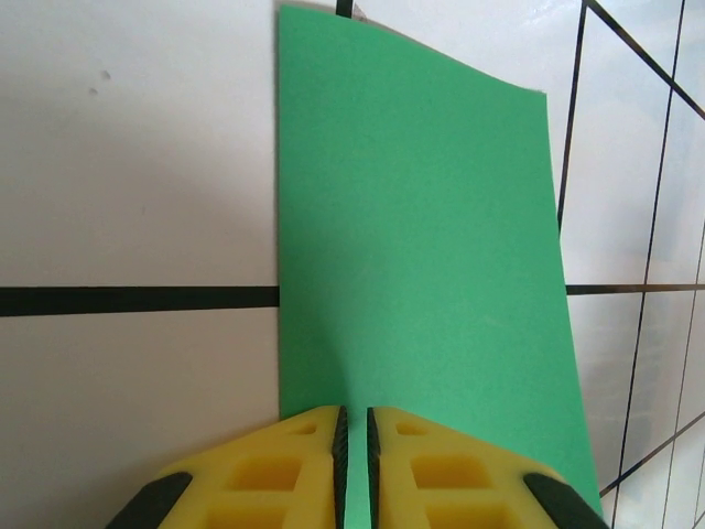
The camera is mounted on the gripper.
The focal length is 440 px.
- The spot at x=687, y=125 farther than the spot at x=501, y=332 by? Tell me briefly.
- Roughly 10.1 cm farther from the camera.
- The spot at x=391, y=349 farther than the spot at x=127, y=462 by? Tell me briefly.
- Roughly 3.3 cm farther from the camera.
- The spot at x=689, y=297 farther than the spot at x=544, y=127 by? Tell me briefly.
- Roughly 13.4 cm farther from the camera.
